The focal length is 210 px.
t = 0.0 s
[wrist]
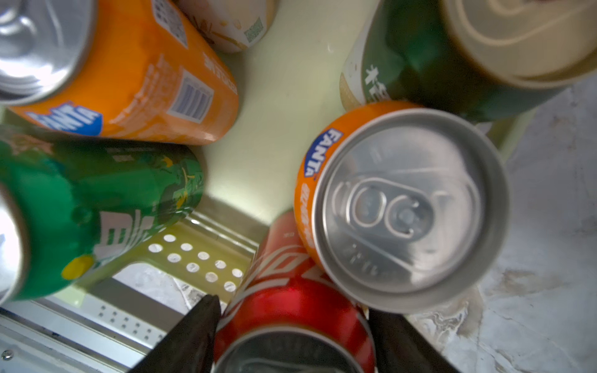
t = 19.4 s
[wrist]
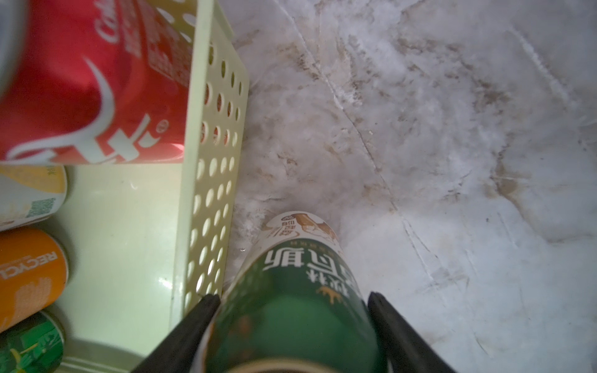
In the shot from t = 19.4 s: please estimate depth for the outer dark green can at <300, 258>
around 8.2 cm
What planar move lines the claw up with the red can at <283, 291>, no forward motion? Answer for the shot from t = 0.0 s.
left: 0.4 cm, up: 2.2 cm
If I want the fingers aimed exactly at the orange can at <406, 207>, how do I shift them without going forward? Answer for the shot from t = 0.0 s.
right: 3.2 cm, up: 5.5 cm
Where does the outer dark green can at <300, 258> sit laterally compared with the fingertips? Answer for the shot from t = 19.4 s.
right: 0.2 cm
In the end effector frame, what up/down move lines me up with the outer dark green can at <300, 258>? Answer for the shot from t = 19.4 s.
up: 2.8 cm
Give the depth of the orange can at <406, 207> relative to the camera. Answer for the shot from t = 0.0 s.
around 6.1 cm
